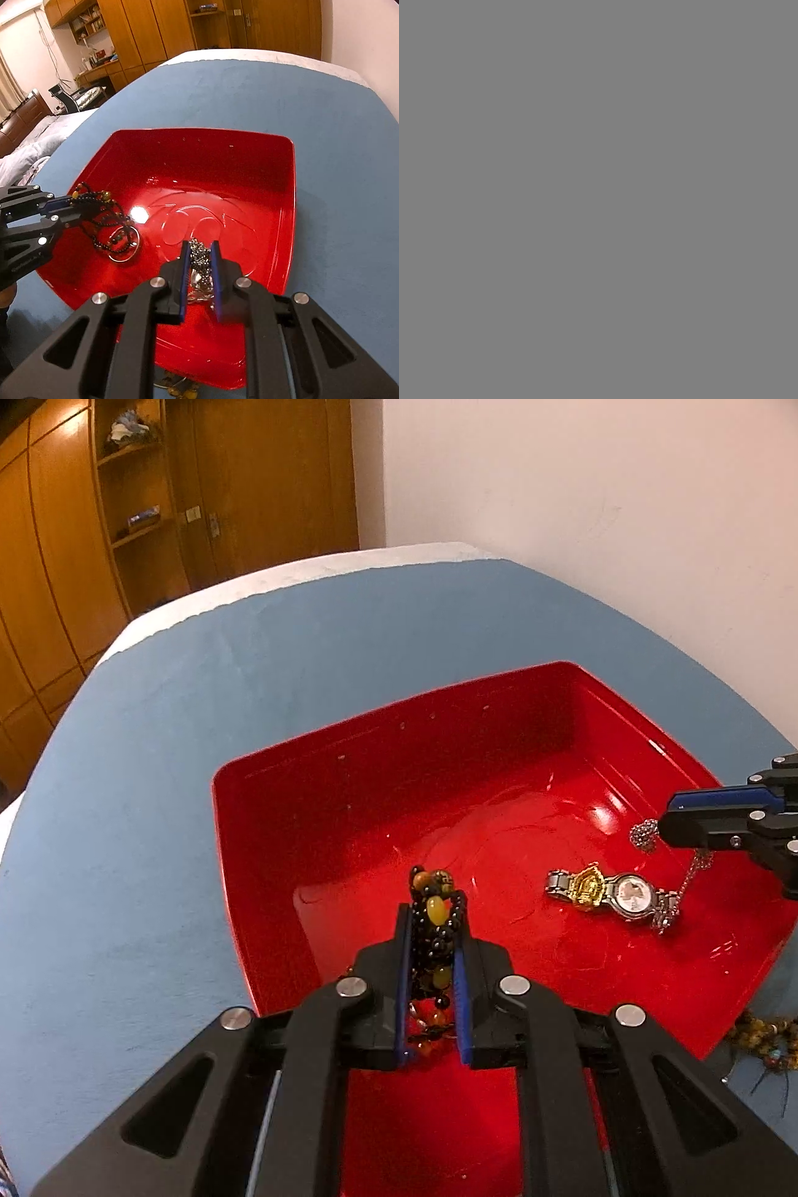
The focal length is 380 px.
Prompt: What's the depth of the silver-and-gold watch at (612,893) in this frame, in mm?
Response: 179 mm

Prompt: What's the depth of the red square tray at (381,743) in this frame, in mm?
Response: 225 mm

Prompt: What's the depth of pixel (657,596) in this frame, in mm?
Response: 479 mm

